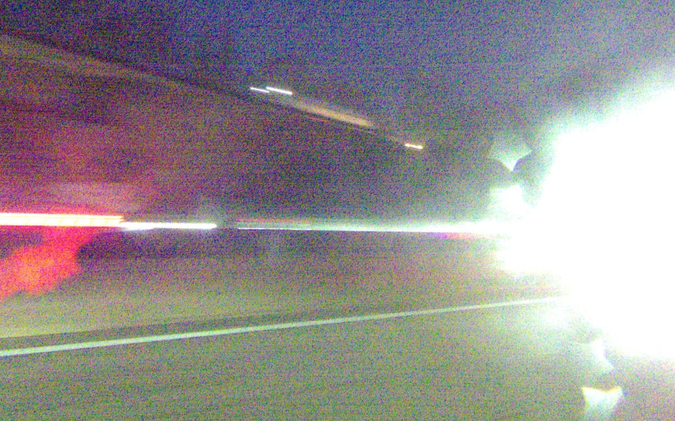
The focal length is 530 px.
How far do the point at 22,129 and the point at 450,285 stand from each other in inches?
708

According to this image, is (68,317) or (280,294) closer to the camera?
(68,317)

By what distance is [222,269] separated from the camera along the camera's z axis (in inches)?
330

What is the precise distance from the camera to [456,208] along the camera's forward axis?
37.9 metres

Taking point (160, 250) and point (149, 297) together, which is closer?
point (149, 297)

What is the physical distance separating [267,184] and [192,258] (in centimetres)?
2314

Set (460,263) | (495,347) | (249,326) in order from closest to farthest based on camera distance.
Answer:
(495,347)
(249,326)
(460,263)

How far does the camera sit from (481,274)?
1219 centimetres

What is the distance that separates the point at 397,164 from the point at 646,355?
32637 millimetres

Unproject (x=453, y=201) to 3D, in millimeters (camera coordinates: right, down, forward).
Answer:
(8429, -607, 39139)

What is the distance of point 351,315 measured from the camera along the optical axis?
28.1ft

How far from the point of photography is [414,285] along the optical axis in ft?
35.5

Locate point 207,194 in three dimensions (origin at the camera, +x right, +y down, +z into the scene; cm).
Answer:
(-671, -82, 2724)

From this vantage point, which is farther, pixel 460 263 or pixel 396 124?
pixel 396 124

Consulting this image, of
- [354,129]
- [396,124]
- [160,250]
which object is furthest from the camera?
[396,124]

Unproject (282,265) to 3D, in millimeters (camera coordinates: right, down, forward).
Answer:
(-931, 909, 9000)

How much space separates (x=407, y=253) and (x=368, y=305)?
162cm

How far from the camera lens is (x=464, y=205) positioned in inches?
1551

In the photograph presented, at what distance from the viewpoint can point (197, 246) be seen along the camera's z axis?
919 cm

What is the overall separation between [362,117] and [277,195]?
82.4 feet

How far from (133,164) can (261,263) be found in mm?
18061

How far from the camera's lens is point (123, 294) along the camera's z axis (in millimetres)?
7463

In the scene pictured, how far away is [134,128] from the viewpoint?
24.5 meters
